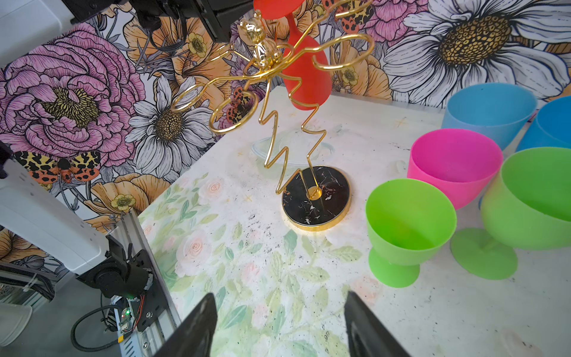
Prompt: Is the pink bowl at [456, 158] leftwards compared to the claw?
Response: nope

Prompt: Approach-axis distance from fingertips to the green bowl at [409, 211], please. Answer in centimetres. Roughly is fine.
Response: about 16 centimetres

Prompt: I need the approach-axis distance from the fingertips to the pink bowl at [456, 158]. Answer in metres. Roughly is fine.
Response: about 0.19 metres

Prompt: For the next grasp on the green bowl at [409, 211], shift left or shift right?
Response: right

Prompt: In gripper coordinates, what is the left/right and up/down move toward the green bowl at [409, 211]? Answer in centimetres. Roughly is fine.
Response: 17 centimetres right; 5 centimetres down

